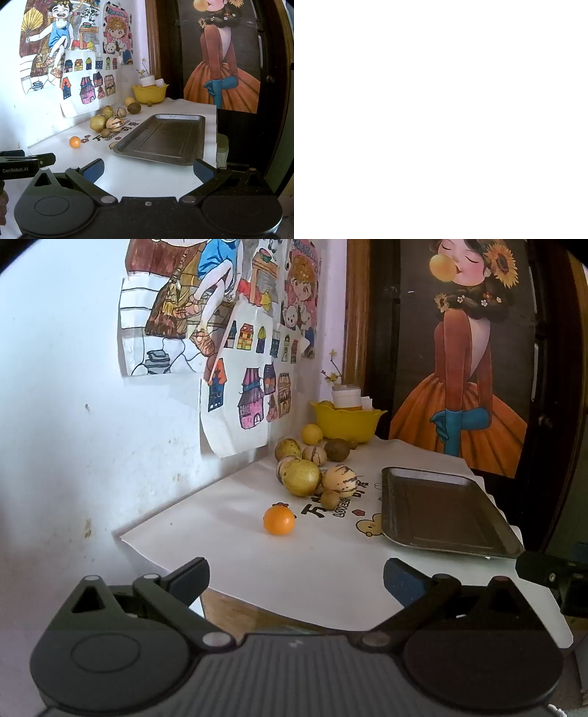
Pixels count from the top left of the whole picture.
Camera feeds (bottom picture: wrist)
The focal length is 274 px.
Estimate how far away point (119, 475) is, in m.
0.253
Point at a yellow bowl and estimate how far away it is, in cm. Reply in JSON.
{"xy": [345, 423], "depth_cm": 68.7}
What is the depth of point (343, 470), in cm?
39.1
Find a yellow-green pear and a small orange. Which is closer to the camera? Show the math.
Yellow-green pear: pixel (302, 478), depth ~ 38.3 cm
Small orange: pixel (278, 520), depth ~ 29.4 cm
Comparison: 29.4 < 38.3
Answer: small orange
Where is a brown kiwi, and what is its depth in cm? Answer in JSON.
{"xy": [337, 449], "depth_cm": 56.5}
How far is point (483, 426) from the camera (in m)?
0.871
